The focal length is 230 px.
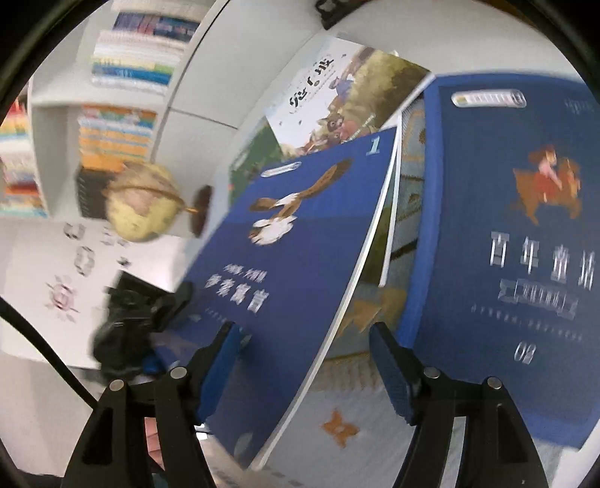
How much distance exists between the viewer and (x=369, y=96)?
155 millimetres

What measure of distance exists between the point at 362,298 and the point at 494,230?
0.103 metres

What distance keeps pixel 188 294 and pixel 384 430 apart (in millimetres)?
172

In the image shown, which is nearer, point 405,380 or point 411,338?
point 405,380

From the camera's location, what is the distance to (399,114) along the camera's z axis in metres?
0.138

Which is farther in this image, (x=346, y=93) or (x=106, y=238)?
(x=106, y=238)

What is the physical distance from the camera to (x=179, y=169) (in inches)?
19.49

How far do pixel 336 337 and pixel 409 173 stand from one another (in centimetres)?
13.7

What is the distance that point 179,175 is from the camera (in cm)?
51.4

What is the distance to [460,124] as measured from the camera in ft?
0.332

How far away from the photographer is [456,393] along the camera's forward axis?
0.197 feet

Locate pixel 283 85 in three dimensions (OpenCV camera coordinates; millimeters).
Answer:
(-32, -303, 301)

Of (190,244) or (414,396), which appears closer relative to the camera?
(414,396)

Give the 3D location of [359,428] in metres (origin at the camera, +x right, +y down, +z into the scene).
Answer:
(0.046, 0.132, 0.149)

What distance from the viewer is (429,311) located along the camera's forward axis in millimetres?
119

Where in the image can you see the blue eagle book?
[300,240]

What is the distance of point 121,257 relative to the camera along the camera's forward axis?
1.446 metres

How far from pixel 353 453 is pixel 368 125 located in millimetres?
277
